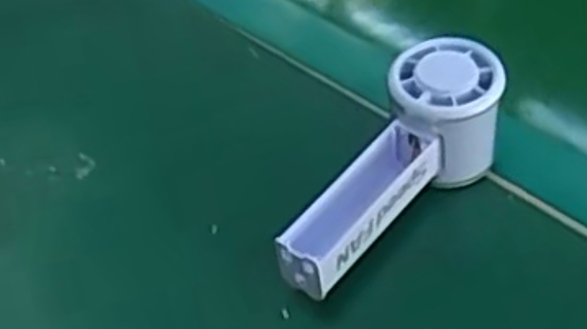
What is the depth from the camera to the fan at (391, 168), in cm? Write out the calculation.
Edges: (485, 45), (316, 300)
True size across the view ~ 15.3 cm
Size in pixels = sqrt((485 - 316)**2 + (300 - 45)**2) = 306 px
Focal length ~ 960 px
Distance = focal length * true size / size in pixels = 960 * 15.3 / 306 = 48.0 cm
